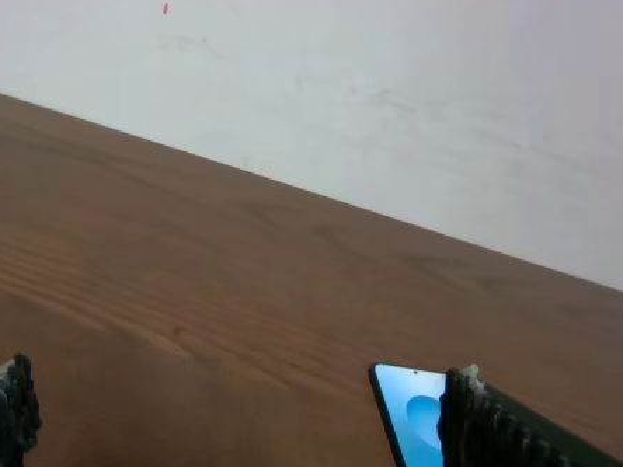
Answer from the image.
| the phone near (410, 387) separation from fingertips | 28.7 centimetres |
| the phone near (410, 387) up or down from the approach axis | down |
